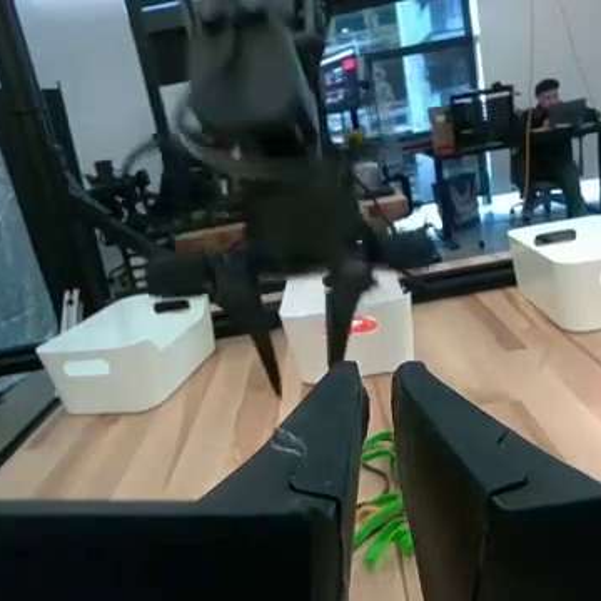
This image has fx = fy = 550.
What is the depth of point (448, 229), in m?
3.693
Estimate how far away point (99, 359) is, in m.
0.572
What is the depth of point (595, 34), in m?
3.775
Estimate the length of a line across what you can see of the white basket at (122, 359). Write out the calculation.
Real size ≈ 19.5 cm
Edge pixels: (58, 394), (209, 315)
Size in pixels = √((209 − 58)² + (394 − 315)²) = 170 px
